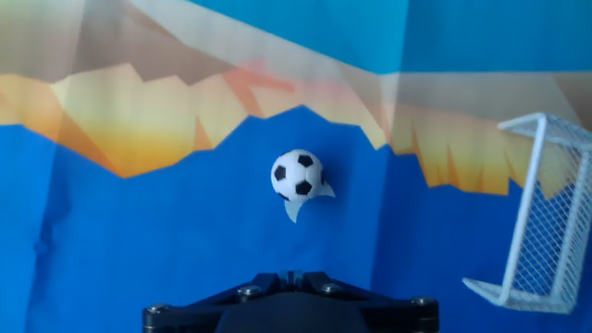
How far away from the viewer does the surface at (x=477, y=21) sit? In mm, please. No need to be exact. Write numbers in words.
two hundred ninety-seven millimetres
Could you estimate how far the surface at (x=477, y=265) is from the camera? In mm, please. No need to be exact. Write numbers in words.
two hundred ninety millimetres
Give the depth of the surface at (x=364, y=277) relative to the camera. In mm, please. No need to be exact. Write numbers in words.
two hundred ninety millimetres
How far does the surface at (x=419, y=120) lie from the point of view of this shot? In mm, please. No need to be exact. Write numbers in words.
two hundred ninety-four millimetres
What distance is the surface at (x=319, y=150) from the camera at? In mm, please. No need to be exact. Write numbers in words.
two hundred ninety-five millimetres
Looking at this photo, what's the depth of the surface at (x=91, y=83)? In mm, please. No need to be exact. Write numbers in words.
two hundred ninety-eight millimetres
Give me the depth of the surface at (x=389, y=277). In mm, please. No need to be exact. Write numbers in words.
two hundred ninety millimetres
